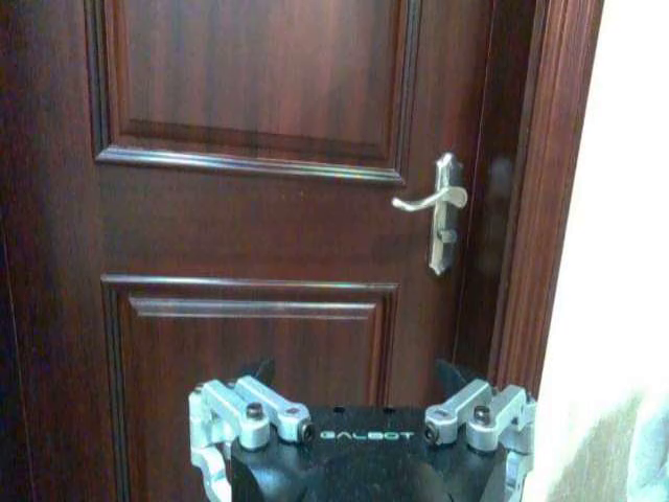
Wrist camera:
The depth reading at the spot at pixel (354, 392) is twenty-four inches.
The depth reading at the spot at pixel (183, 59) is nineteen inches.
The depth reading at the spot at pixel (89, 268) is twenty inches.
